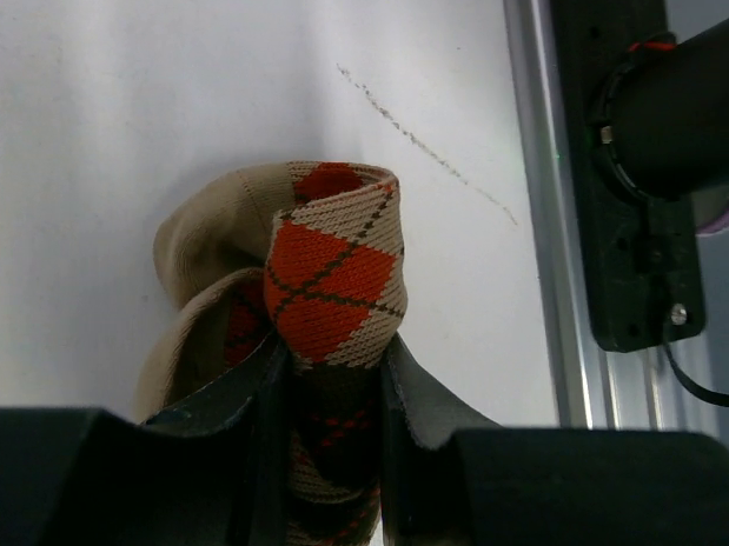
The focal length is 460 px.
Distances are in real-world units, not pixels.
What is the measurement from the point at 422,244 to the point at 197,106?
0.313ft

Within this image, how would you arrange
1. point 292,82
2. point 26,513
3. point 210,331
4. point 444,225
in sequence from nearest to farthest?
point 26,513, point 210,331, point 292,82, point 444,225

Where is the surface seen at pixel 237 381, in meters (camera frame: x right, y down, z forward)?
(-0.026, 0.022, 0.093)

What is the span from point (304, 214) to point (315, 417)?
0.049 meters

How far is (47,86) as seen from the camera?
13.7 centimetres

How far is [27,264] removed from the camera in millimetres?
133

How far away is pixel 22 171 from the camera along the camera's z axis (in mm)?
134

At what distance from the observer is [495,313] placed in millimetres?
196

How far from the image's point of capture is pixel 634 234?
21.6 centimetres

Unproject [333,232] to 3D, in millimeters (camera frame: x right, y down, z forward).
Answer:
(-7, -10, 111)

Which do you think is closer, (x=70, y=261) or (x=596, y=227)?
(x=70, y=261)

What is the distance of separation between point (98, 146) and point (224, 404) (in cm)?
10.4

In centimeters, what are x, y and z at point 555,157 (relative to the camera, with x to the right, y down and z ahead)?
(8.7, -5.3, 21.1)

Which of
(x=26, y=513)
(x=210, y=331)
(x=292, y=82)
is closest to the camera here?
(x=26, y=513)

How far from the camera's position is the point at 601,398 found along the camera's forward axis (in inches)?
8.38

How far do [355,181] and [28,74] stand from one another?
0.102 meters

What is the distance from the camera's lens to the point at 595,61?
0.702ft

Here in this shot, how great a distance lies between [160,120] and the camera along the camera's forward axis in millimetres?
149

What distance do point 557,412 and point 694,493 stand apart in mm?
192

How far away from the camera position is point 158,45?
0.150m

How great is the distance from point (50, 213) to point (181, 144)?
0.147 ft

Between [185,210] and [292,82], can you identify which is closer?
[185,210]

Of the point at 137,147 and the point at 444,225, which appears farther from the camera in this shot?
the point at 444,225
